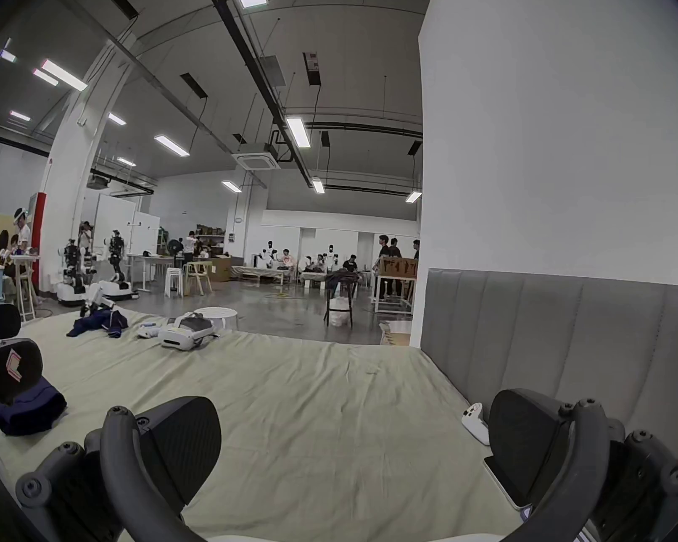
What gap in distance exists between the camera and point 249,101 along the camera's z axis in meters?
5.248

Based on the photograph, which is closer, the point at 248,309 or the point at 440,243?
the point at 440,243

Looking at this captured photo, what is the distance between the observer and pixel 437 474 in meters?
0.300

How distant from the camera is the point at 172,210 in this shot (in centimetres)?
746.9

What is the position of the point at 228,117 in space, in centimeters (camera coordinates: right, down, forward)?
(-341.7, -464.6, 582.0)

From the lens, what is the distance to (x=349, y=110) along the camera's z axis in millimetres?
5453

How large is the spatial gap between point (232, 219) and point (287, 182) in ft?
7.527

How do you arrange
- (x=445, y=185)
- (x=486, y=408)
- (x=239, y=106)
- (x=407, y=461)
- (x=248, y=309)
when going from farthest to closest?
(x=239, y=106), (x=248, y=309), (x=445, y=185), (x=486, y=408), (x=407, y=461)

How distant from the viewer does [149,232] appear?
4.593 metres

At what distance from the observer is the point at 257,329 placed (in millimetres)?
2773

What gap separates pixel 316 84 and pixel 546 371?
21.732 feet

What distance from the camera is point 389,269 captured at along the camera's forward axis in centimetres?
432.9

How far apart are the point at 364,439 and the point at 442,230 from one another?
99.5 cm

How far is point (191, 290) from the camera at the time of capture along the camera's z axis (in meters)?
4.513

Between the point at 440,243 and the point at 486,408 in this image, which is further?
the point at 440,243

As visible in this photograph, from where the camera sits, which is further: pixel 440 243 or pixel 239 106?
pixel 239 106

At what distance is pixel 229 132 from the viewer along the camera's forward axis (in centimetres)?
662.4

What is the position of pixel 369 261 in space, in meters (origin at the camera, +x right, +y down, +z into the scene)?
(0.951, -0.314, 7.483)

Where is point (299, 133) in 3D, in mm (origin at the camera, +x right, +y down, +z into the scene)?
(-830, -2757, 4270)

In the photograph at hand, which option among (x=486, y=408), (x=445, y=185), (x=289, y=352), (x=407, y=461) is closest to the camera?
(x=407, y=461)

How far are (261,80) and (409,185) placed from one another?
20.853 ft

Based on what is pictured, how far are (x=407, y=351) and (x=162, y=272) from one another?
6518mm

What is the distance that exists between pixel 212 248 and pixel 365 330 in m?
6.602
